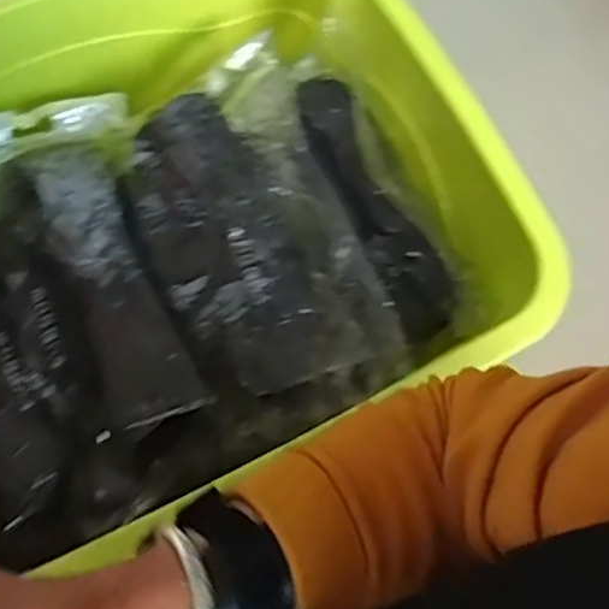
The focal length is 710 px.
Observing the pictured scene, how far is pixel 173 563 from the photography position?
0.864 feet

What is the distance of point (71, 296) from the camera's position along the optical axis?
0.66 m

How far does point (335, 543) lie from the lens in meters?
0.30

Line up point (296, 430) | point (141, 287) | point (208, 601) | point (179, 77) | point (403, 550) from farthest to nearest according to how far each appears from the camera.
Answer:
1. point (179, 77)
2. point (296, 430)
3. point (141, 287)
4. point (403, 550)
5. point (208, 601)

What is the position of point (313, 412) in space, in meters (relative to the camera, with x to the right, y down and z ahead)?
(0.008, 0.107, 0.740)

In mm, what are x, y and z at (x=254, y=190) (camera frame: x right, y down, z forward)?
(-51, -114, 704)

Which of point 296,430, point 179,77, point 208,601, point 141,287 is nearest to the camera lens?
point 208,601

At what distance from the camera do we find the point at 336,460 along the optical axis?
31.9 cm

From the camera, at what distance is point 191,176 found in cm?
69.0

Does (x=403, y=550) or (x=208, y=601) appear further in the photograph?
(x=403, y=550)

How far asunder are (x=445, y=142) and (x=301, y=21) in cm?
24.6

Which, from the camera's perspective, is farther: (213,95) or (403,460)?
(213,95)

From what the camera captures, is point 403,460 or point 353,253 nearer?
point 403,460

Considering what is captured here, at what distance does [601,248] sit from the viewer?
1843 mm

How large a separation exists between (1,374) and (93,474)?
124 mm

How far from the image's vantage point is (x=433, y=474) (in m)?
0.33

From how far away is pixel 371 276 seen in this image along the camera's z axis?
2.299 ft

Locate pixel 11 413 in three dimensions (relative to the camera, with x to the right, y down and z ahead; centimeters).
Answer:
(-26.3, 9.7, 64.0)

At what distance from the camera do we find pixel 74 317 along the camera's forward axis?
0.65 meters

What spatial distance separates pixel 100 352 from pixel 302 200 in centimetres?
25.2

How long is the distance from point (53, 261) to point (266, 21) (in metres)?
0.42

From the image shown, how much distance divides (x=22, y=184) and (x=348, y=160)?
343mm

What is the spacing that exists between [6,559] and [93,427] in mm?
142
